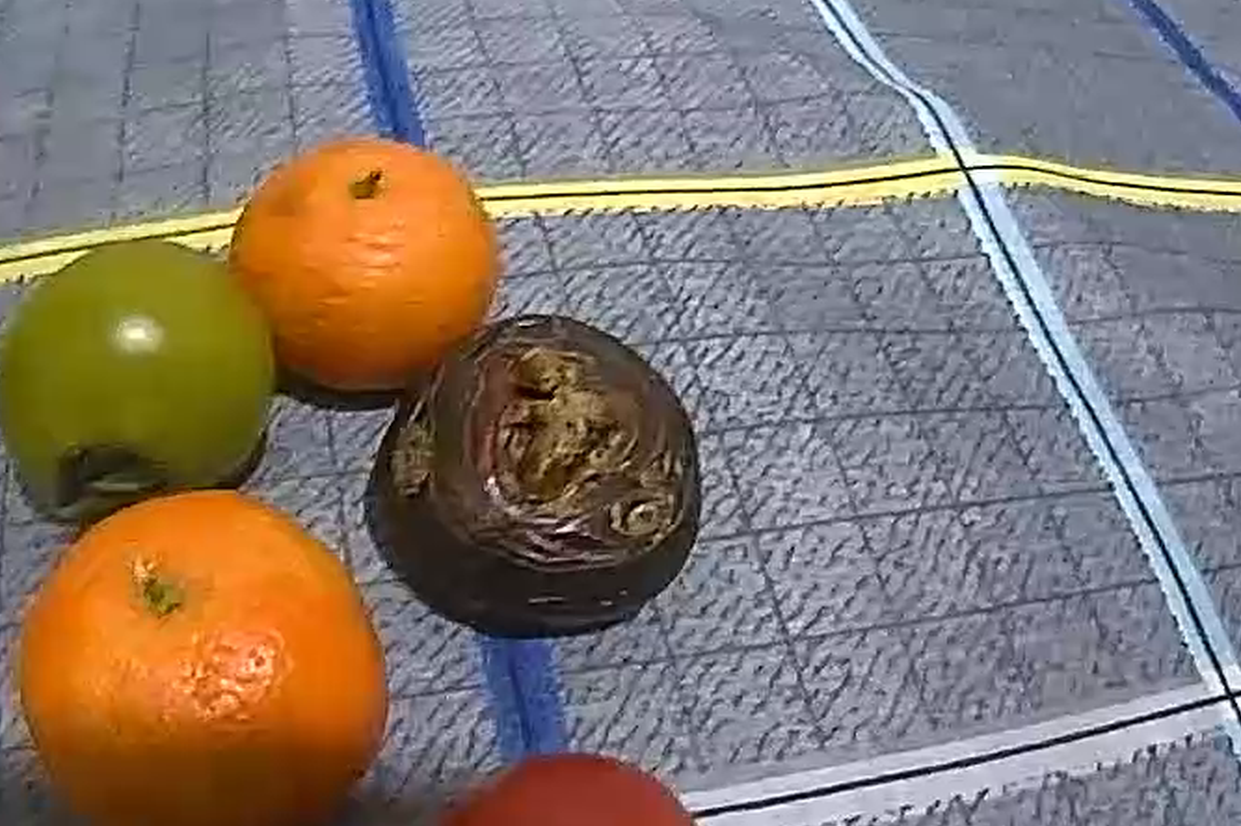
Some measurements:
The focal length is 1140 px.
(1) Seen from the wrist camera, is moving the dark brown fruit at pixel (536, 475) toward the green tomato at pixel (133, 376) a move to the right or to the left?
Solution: left
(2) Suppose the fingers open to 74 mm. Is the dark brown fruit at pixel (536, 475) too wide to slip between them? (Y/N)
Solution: N.
